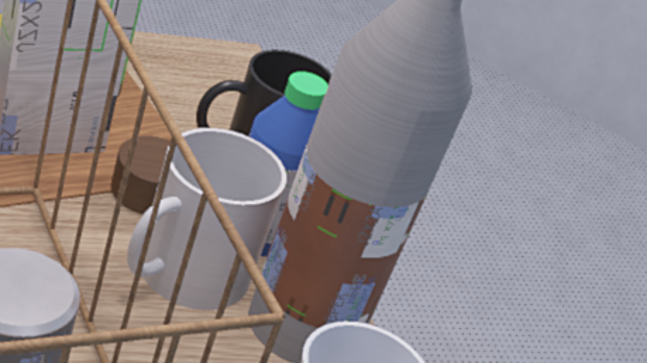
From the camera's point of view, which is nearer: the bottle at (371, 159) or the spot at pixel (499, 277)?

the bottle at (371, 159)

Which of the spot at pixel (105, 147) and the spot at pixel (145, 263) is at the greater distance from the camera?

the spot at pixel (105, 147)

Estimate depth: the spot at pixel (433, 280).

roughly 253.6 centimetres

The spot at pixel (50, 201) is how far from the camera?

roughly 91.6 centimetres

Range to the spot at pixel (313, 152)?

roughly 78.0 centimetres

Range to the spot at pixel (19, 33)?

roughly 87.2 centimetres

